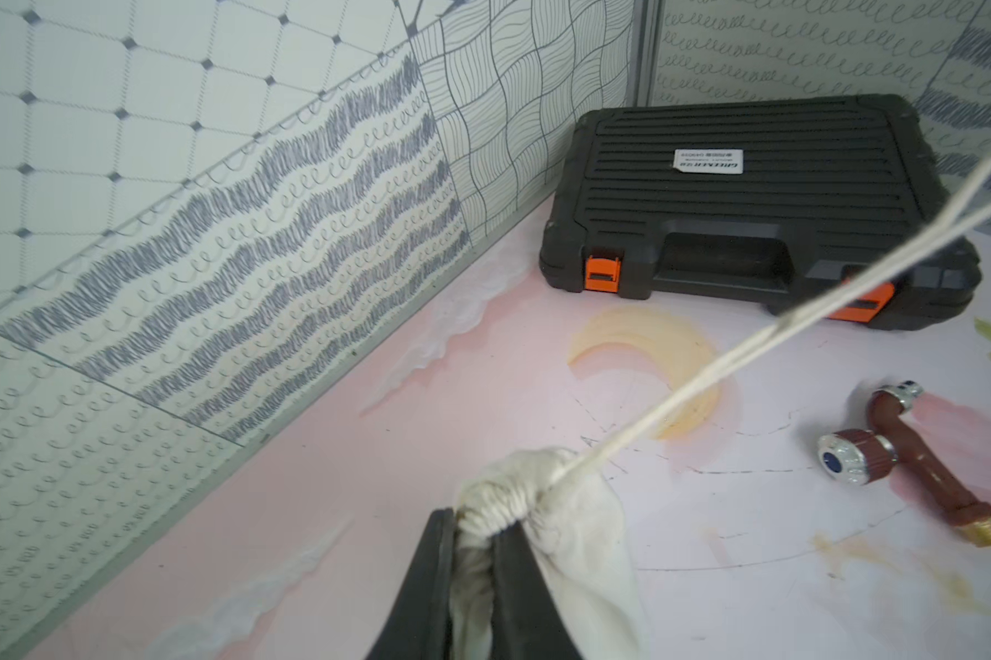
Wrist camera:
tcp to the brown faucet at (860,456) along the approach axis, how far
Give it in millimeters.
149
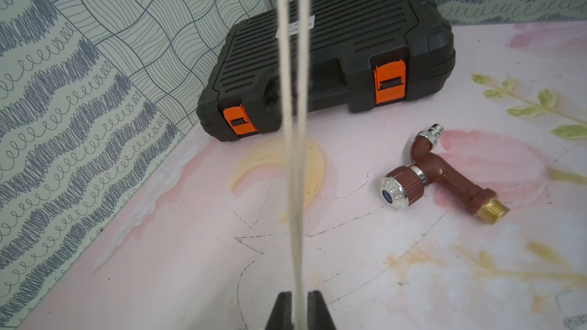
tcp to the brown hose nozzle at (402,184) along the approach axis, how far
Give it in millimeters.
127
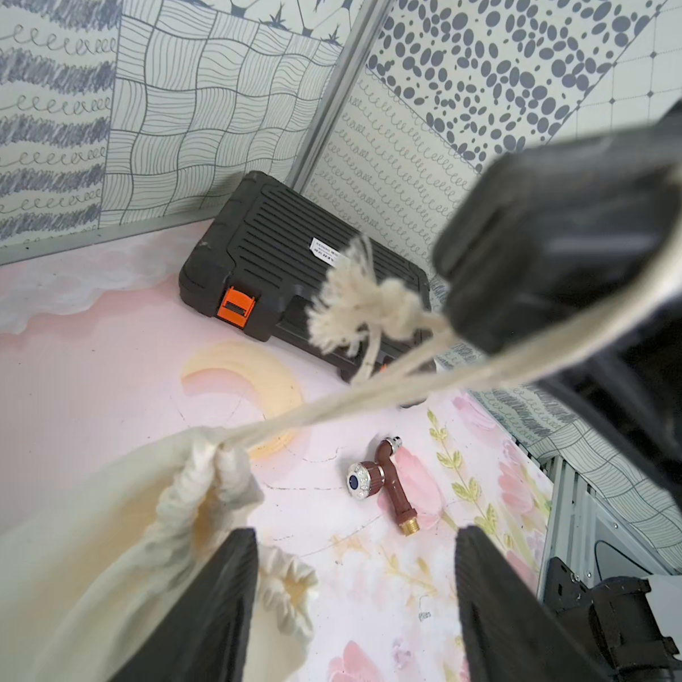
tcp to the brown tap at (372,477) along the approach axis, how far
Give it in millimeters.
267
